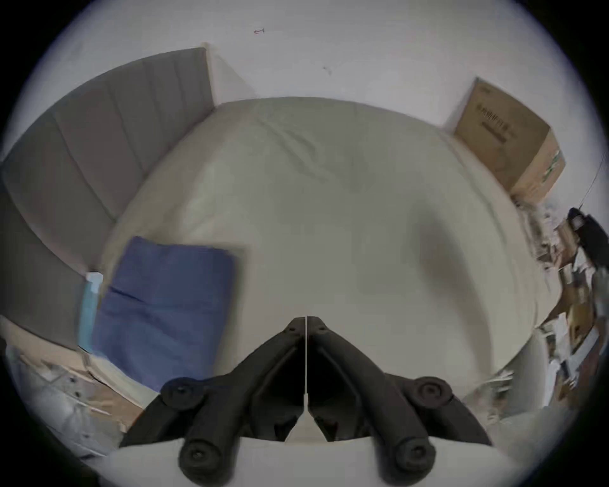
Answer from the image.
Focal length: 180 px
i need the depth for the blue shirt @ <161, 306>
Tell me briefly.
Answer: The depth is 18.2 cm.
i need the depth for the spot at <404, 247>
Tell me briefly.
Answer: The depth is 27.0 cm.
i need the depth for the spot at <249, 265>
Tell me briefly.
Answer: The depth is 23.9 cm.
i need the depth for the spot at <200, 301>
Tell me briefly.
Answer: The depth is 19.6 cm.
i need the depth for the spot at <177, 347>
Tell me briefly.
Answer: The depth is 16.1 cm.
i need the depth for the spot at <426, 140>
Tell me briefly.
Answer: The depth is 56.2 cm.
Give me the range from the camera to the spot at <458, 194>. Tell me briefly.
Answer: 37.8 cm.
